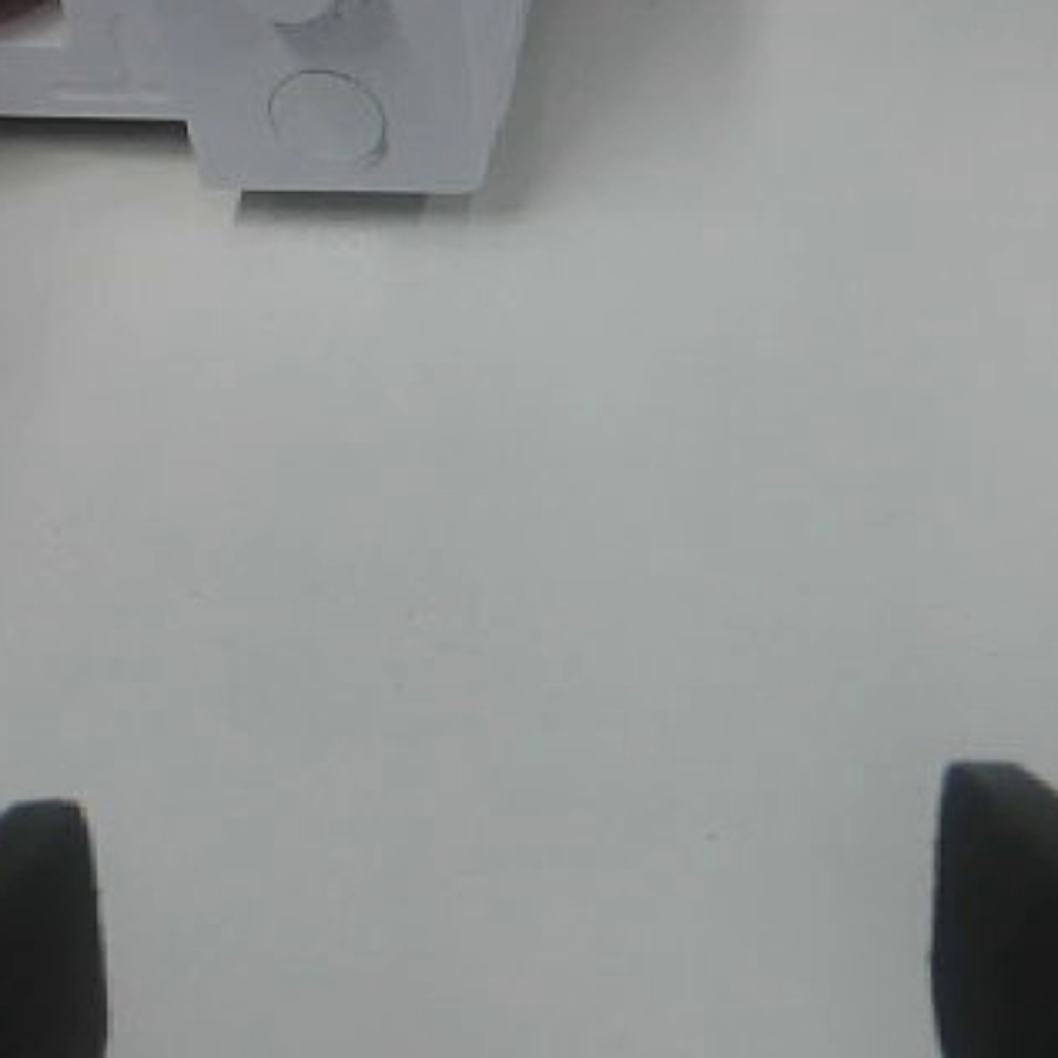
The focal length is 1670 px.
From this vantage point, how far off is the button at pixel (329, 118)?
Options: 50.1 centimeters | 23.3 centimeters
50.1 centimeters
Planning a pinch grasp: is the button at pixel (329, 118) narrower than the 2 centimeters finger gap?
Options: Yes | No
No
